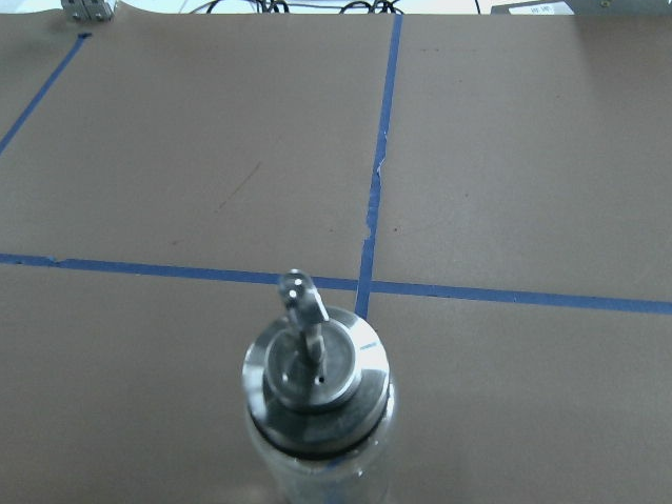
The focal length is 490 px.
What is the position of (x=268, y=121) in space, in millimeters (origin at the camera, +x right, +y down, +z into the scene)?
(-71, -136, 507)

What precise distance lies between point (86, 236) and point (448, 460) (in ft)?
1.141

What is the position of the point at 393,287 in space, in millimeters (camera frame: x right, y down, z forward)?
(45, 28, 379)

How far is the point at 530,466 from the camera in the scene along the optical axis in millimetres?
299

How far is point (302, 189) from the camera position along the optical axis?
1.465ft

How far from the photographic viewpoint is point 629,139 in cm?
45.7

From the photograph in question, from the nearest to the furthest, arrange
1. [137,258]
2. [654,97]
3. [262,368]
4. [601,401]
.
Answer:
[262,368] → [601,401] → [137,258] → [654,97]

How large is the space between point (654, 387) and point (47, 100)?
643 mm

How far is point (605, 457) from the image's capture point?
0.980 feet

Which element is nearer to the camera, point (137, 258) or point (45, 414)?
point (45, 414)

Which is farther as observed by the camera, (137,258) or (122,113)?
(122,113)

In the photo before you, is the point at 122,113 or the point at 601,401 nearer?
the point at 601,401

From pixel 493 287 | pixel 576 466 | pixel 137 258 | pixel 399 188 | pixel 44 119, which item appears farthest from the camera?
pixel 44 119

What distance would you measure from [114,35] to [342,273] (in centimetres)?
47.6

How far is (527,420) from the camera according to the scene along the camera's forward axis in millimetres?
315

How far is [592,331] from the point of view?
0.348 m

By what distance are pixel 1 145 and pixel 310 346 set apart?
1.701 feet

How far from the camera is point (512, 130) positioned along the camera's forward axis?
0.474 metres

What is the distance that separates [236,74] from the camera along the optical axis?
0.560 meters

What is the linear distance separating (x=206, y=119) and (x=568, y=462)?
0.444 meters

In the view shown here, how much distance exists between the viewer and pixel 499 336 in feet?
1.148

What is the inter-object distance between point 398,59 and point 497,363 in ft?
1.219

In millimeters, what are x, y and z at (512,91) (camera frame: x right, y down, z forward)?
(185, -169, 510)
